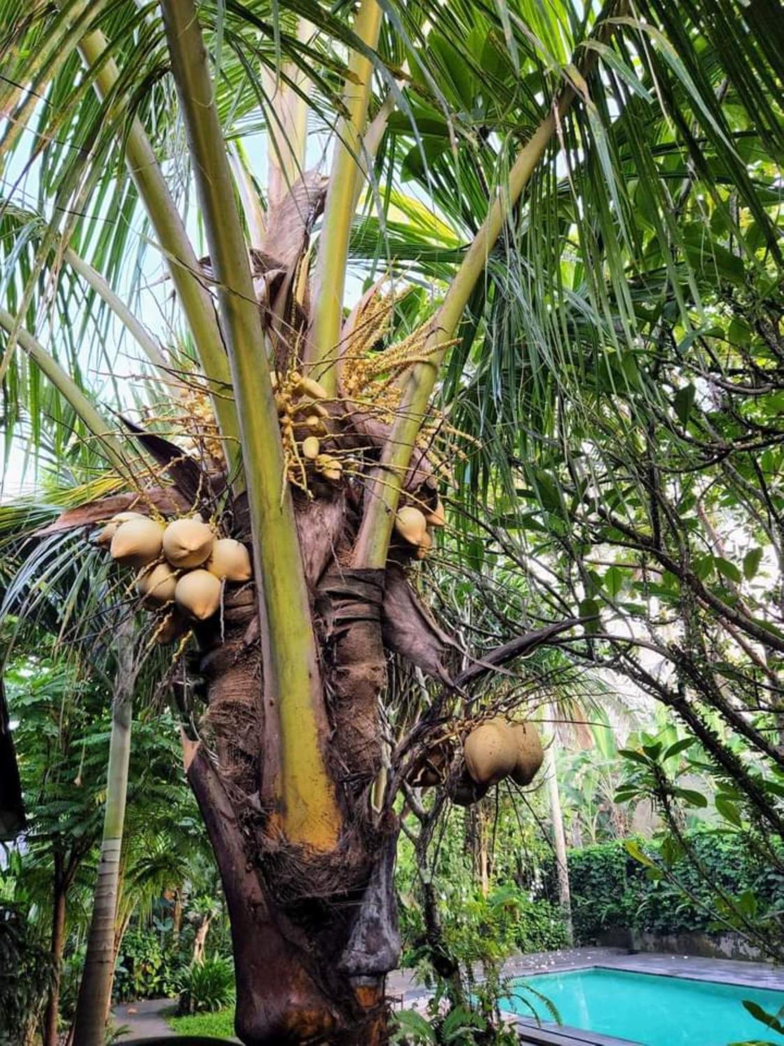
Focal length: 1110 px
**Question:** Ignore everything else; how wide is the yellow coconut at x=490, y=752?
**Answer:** roughly 0.17m

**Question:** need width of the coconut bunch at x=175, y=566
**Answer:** roughly 0.40m

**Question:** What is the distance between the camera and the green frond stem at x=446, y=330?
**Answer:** roughly 3.51m

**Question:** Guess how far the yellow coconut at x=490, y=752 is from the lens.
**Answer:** roughly 3.46m

